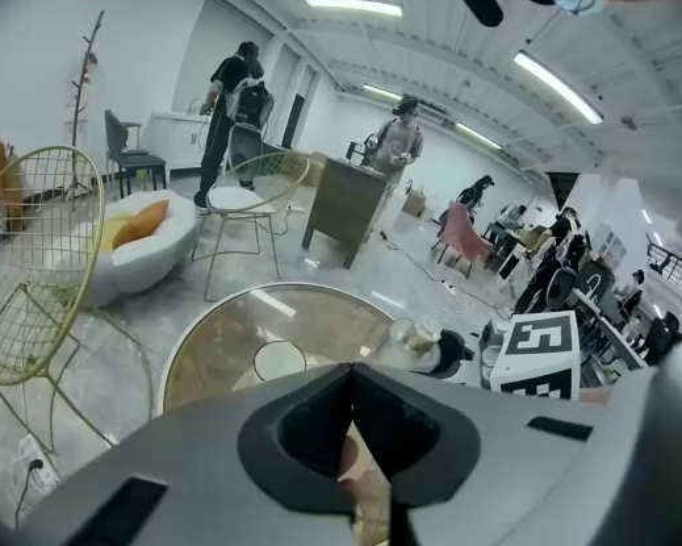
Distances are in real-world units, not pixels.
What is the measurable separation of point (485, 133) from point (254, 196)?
5.138 metres

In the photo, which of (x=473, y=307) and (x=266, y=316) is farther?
(x=473, y=307)

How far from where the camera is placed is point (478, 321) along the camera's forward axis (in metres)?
1.724

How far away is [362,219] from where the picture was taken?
1.428 meters

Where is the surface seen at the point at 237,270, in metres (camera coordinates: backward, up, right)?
(-1.175, 0.016, -0.647)

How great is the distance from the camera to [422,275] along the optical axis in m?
2.095

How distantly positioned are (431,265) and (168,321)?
104.15 inches

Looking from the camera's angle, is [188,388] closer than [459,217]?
Yes

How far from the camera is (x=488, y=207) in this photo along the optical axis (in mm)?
4096

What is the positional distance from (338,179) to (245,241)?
2.764ft

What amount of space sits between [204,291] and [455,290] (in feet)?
7.493

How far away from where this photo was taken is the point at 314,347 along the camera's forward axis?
23.34 inches

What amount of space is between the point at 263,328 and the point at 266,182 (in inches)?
123.21

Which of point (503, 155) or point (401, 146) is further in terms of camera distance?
point (503, 155)

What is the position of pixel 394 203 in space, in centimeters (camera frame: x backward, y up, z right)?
(-294.1, 108.4, 83.1)

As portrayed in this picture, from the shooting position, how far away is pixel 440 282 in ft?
6.952

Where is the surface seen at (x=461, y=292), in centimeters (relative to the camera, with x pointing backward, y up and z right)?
(-210.9, -23.2, 141.0)

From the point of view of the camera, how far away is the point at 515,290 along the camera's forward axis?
8.753 feet

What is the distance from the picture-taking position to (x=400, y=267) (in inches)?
80.44

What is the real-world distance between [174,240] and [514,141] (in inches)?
214.36

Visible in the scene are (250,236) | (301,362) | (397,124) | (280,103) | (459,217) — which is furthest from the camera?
(280,103)

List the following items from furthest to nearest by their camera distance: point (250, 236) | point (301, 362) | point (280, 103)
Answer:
point (280, 103) > point (250, 236) > point (301, 362)

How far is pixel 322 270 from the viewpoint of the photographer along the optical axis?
1507 mm
